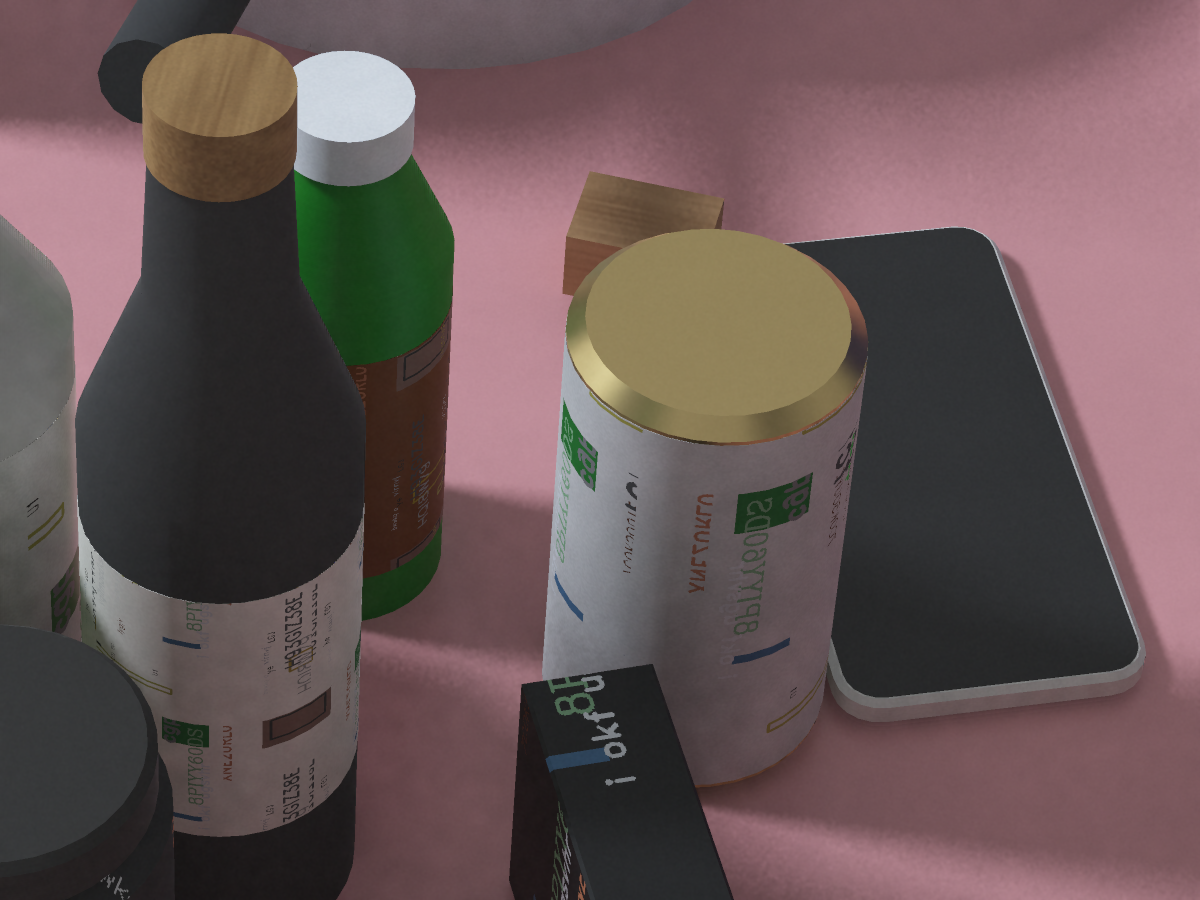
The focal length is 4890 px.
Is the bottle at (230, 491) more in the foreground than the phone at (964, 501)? yes
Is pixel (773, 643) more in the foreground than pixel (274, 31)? yes
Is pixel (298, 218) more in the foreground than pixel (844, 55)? yes
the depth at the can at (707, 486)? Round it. 41 inches
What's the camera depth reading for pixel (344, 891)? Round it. 43 inches
